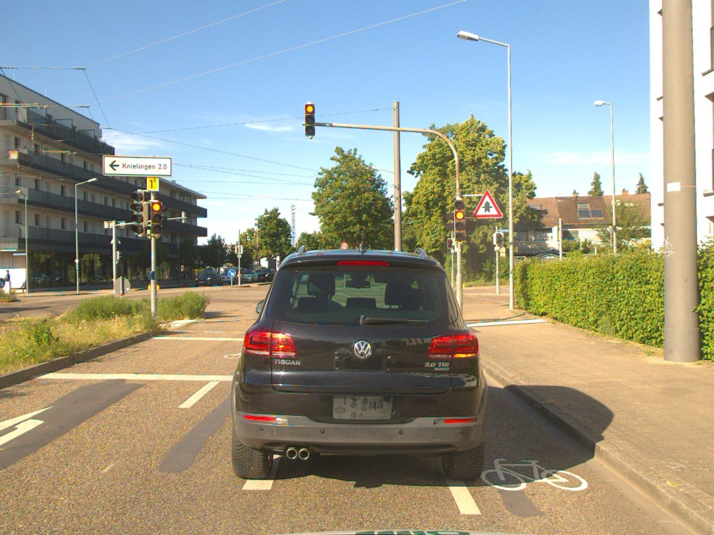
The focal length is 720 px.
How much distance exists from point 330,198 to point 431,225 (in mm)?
21159

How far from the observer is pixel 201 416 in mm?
7549

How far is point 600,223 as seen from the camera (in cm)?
7164

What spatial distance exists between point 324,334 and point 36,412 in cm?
442

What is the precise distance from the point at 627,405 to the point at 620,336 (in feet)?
23.5

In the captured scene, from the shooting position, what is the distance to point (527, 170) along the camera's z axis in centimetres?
5093

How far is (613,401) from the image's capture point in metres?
7.78

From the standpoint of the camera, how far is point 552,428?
6.97 meters

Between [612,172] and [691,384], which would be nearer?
[691,384]

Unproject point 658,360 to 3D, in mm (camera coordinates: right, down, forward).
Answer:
(4565, 1339, 10794)

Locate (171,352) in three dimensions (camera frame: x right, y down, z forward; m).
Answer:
(-3.36, 1.47, 13.15)

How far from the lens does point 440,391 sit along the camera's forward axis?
15.6ft

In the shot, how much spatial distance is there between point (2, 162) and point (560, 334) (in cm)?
5257

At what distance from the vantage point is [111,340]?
45.0ft

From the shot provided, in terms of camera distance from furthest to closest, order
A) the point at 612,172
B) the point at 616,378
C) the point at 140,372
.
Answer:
the point at 612,172, the point at 140,372, the point at 616,378

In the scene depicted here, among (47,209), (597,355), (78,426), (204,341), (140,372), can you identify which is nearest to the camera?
(78,426)

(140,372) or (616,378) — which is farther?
(140,372)

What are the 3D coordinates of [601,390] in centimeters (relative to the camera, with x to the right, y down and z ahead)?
(291, 139, 850)

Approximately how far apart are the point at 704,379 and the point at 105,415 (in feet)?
23.2

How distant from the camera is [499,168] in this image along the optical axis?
50717mm

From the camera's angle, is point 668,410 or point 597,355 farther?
point 597,355

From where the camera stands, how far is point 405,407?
479 centimetres

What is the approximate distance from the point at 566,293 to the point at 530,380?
9054mm
